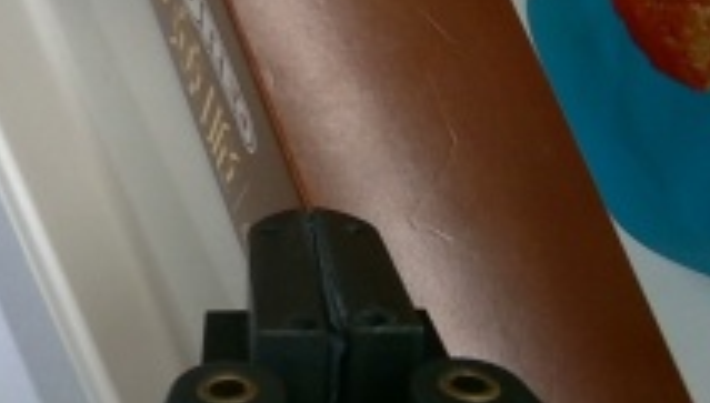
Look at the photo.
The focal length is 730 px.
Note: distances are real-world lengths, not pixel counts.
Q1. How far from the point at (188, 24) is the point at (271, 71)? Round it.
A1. 4 centimeters

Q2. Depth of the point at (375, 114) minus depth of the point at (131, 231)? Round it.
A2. -4 centimeters

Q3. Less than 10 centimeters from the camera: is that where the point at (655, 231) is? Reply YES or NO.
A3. NO

